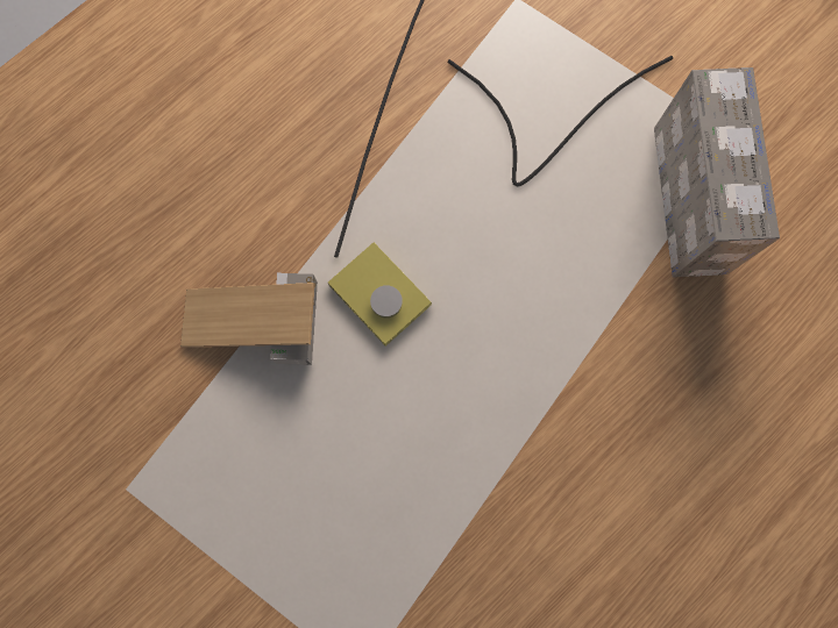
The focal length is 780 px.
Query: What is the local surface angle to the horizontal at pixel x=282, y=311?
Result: 18°
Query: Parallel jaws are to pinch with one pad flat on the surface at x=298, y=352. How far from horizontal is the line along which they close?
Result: 90°
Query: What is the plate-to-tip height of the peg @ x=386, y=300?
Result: 0.8cm
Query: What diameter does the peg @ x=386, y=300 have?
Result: 3.1cm
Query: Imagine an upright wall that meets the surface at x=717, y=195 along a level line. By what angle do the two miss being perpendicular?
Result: 0°
